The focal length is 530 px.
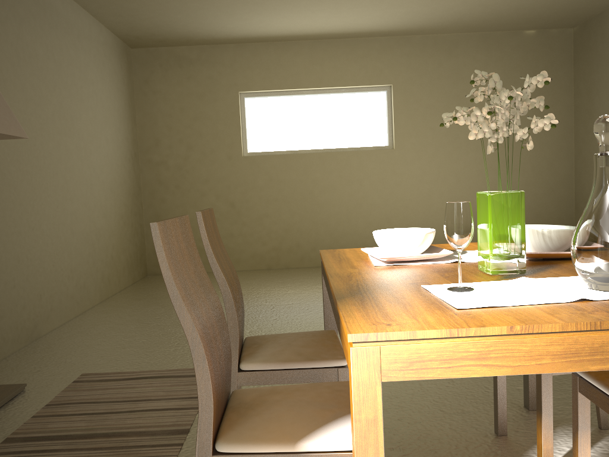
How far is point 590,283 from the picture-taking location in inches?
50.9

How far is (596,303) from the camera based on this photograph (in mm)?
1184

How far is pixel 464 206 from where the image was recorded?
4.41 feet

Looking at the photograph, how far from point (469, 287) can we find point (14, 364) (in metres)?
3.26

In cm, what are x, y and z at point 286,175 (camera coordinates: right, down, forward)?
(-24, -70, 703)

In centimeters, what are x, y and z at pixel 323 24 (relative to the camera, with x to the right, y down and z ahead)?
(22, -242, 624)

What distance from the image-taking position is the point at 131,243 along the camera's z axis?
651cm

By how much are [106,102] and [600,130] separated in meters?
5.58

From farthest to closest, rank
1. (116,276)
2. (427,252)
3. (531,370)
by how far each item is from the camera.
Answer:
(116,276)
(427,252)
(531,370)

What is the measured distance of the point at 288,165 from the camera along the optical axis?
7017mm

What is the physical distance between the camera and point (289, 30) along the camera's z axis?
643 cm

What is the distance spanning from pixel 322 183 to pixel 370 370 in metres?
6.06

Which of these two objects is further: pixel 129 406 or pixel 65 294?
pixel 65 294

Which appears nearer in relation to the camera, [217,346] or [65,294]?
[217,346]

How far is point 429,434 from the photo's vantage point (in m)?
2.26

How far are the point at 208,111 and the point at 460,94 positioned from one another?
3.34 m

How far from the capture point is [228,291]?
185 cm

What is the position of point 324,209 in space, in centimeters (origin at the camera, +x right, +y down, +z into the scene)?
(27, -26, 707)

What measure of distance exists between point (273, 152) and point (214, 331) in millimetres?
5818

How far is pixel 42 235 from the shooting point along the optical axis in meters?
4.27

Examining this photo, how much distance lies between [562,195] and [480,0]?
115 inches

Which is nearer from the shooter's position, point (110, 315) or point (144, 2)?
point (110, 315)

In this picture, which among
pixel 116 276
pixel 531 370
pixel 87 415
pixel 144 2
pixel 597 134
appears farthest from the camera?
pixel 116 276
